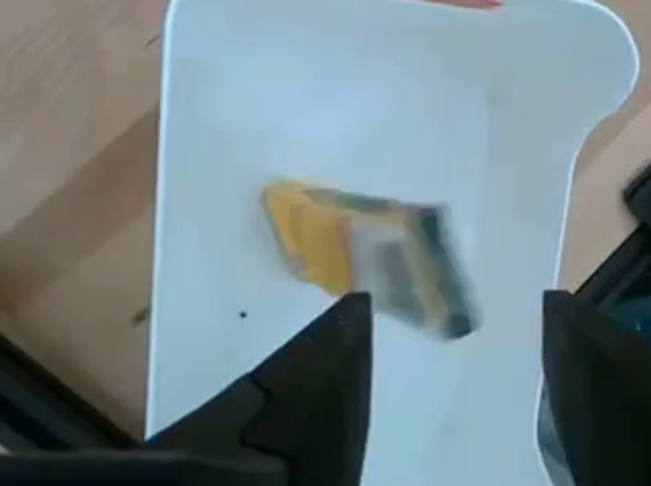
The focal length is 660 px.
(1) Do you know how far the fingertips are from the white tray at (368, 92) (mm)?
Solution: approx. 159 mm
